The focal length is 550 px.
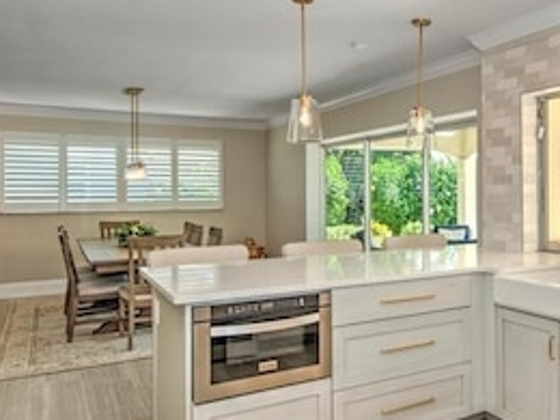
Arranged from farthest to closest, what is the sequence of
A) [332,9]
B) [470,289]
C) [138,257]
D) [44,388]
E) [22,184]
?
[22,184], [138,257], [44,388], [332,9], [470,289]

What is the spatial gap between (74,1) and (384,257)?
2.52 metres

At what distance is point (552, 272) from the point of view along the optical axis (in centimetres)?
308

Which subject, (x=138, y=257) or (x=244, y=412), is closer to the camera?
(x=244, y=412)

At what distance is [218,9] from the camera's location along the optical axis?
373 cm

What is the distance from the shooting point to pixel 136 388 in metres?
4.18

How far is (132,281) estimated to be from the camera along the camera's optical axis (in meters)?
5.11

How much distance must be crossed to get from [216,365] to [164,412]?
22.7 inches

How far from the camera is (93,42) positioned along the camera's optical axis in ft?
15.6

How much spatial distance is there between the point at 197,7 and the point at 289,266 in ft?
5.91

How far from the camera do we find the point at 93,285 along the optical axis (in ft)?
19.0

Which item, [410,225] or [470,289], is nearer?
[470,289]

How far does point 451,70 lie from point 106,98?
4.51 meters

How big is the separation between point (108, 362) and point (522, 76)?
3.86 m

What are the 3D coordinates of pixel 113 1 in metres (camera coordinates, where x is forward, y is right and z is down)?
(3.70, -0.98, -1.32)

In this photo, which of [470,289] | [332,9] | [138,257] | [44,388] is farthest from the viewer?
[138,257]

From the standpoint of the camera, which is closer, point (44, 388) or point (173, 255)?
point (173, 255)

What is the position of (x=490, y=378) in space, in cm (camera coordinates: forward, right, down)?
(299, 120, 95)

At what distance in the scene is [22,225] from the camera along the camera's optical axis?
8.39 m

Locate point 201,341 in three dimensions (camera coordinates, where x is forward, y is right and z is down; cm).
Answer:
(245, -29, 53)

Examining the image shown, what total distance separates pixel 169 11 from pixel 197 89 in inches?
111

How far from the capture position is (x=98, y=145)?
865 centimetres

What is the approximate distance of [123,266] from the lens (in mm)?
5594
